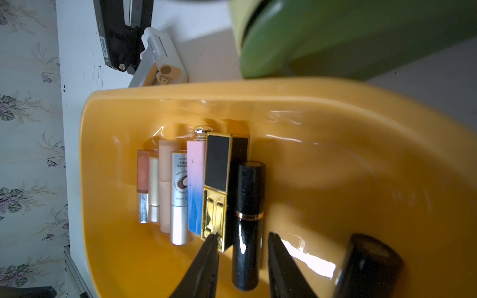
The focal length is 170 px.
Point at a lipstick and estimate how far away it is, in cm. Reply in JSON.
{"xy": [250, 198], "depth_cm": 10.4}
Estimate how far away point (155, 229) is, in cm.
18.6
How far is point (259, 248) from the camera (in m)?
0.109
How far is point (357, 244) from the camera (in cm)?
8.3
